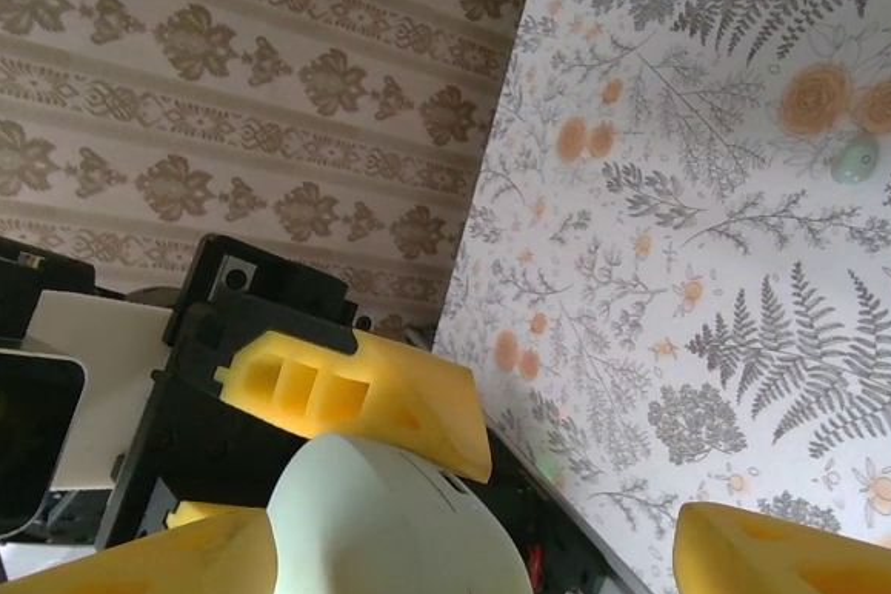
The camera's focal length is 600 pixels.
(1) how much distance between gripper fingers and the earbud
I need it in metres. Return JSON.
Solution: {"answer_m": 0.318}
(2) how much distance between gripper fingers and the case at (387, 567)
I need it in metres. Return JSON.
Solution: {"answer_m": 0.014}
